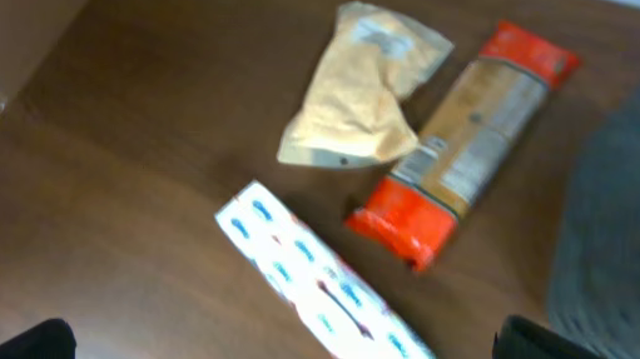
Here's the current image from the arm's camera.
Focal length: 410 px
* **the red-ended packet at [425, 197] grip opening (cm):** 8.3
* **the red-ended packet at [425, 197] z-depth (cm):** 39.6
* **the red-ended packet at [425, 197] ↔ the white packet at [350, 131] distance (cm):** 10.4
